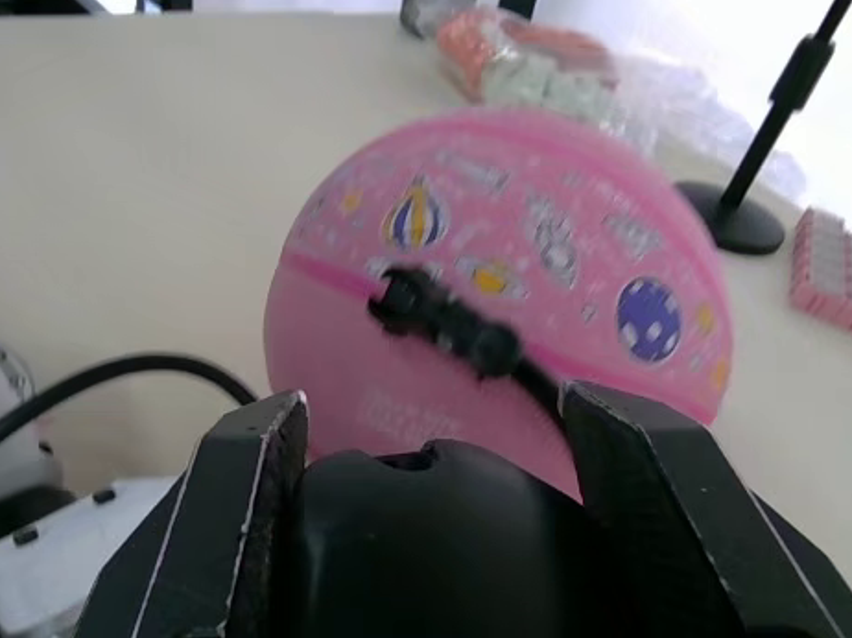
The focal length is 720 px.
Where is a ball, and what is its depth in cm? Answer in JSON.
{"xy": [533, 214], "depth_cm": 21.5}
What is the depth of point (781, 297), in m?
0.521
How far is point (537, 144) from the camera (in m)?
0.230
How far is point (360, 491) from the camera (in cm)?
7.7
